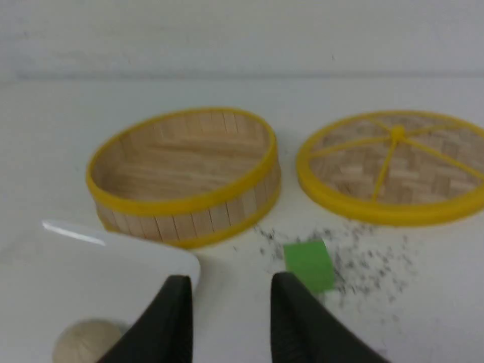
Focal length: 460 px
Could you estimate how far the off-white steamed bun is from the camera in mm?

342 millimetres

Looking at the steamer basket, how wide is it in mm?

199 millimetres

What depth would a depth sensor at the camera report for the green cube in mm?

381 millimetres

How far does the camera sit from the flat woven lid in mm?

477 millimetres

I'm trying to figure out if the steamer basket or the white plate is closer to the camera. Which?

the white plate

